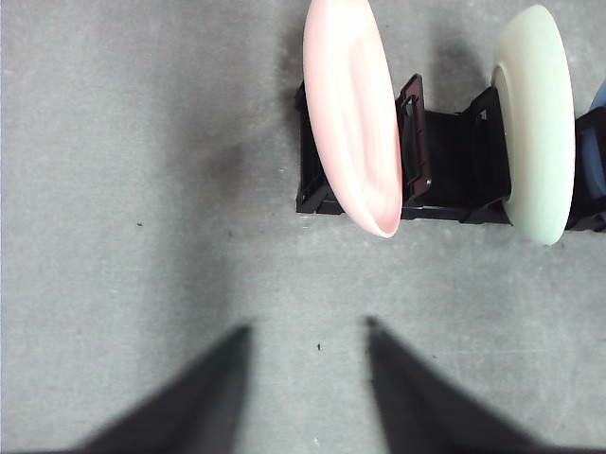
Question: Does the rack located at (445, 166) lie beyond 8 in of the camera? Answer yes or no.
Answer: yes

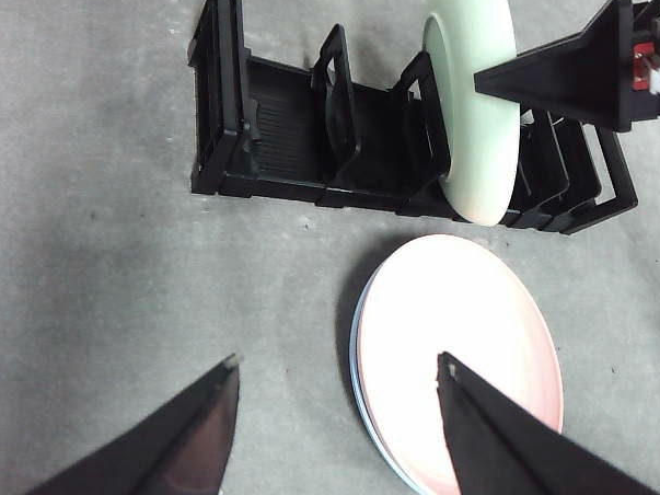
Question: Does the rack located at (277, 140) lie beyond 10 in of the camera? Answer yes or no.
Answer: yes

